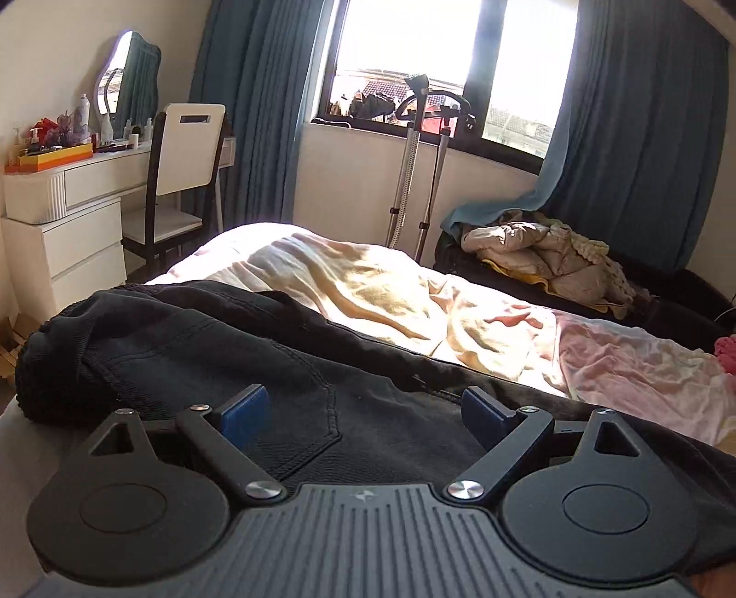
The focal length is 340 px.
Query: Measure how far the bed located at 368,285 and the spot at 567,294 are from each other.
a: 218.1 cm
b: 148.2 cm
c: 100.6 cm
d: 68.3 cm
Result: c: 100.6 cm
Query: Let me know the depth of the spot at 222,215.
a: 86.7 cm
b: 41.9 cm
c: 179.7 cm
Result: c: 179.7 cm
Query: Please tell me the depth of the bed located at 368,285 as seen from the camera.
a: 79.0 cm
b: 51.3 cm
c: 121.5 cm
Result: b: 51.3 cm
